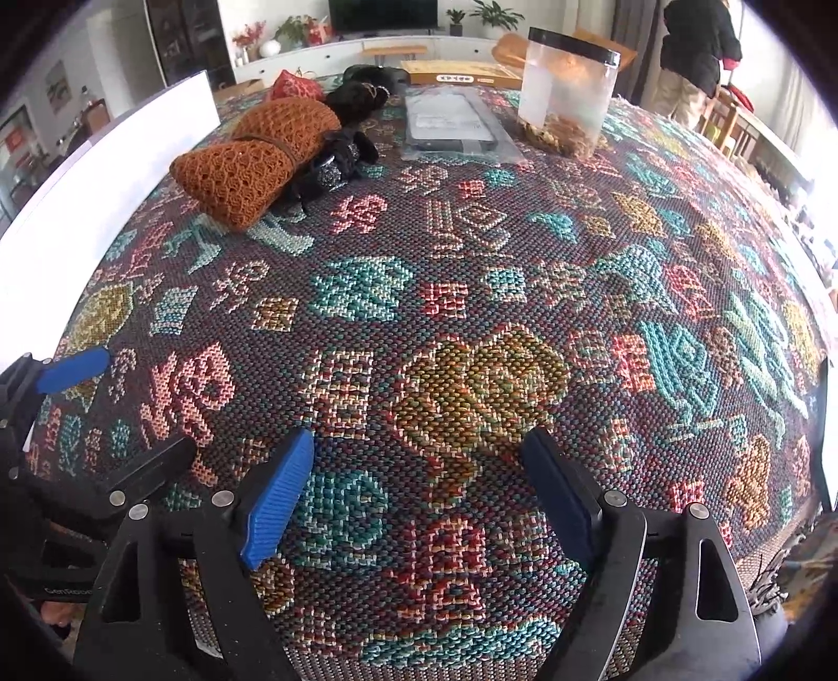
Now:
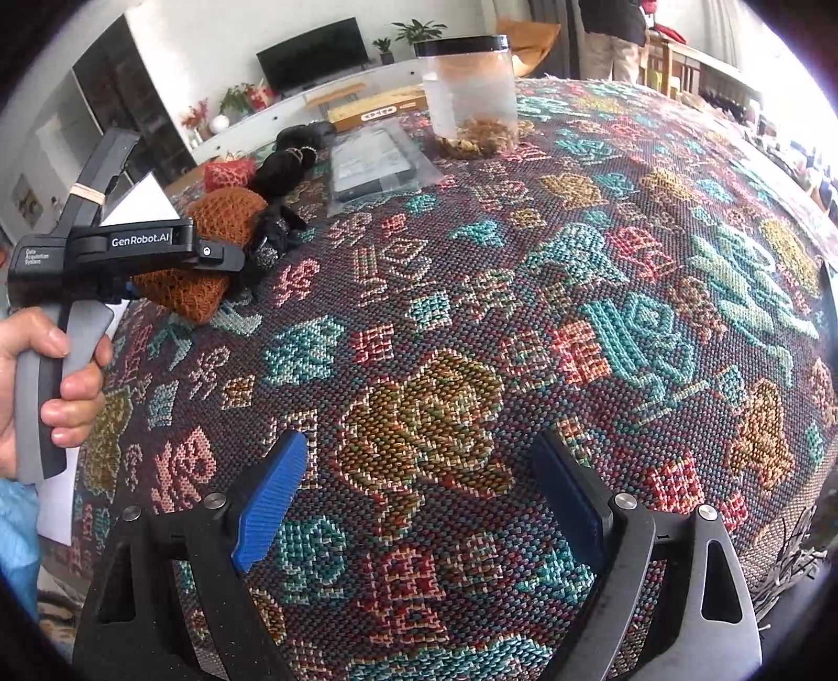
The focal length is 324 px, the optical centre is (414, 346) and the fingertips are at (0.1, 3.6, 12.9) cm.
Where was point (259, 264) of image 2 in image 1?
[320, 180]
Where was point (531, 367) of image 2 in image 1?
[595, 363]
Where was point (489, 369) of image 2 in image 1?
[558, 355]
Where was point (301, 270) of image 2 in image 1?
[365, 204]
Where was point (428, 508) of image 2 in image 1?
[484, 480]
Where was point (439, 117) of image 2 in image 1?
[531, 103]
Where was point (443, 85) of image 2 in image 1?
[545, 75]
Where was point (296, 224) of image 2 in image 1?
[366, 155]
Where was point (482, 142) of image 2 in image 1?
[563, 141]
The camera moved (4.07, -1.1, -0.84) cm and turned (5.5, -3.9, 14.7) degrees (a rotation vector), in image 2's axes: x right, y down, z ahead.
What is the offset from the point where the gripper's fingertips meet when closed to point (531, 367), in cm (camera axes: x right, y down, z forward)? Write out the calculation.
Match in image 1: (595, 363)
Lens distortion: too large to triangulate
Estimated depth ≈ 13.2 cm
Right of the camera ≈ 5.0 cm
Down from the camera ≈ 0.9 cm
Offset = (right, down, depth) - fingertips = (5.0, 0.9, 13.2) - (0.1, 3.6, 12.9) = (4.9, -2.7, 0.3) cm
Would the fingertips close on that exact spot? no
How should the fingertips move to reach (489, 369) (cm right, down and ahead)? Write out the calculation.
Match in image 1: (558, 355)
Lens distortion: too large to triangulate
Estimated depth ≈ 13.8 cm
Right of the camera = (x - centre x) × depth / focal length = (489 - 414) × 13.8 / 324 = 3.2 cm
Down from the camera = (y - centre y) × depth / focal length = (369 - 346) × 13.8 / 324 = 1.0 cm
Offset = (right, down, depth) - fingertips = (3.2, 1.0, 13.8) - (0.1, 3.6, 12.9) = (3.1, -2.6, 0.9) cm
Would the fingertips close on that exact spot? no
